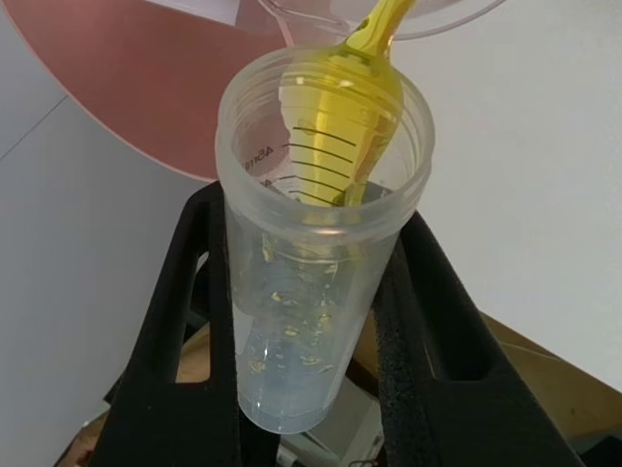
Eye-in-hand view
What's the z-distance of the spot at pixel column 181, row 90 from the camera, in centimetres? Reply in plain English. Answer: Relative to the camera, the spot at pixel column 181, row 90 sits at a depth of 27.7 cm.
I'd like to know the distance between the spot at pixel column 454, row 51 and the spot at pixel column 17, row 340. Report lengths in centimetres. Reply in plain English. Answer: As the crow flies, the spot at pixel column 454, row 51 to the spot at pixel column 17, row 340 is 42.7 cm.
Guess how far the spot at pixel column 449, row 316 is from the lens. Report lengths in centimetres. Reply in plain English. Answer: Seen from the camera, the spot at pixel column 449, row 316 lies at a depth of 9.5 cm.
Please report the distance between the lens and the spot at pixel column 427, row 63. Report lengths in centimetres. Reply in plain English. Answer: The spot at pixel column 427, row 63 appears at a camera distance of 25.1 cm.
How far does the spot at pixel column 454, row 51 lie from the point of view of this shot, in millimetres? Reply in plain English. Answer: From where the picture was taken, the spot at pixel column 454, row 51 is about 240 mm away.
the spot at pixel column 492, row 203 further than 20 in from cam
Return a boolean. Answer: false
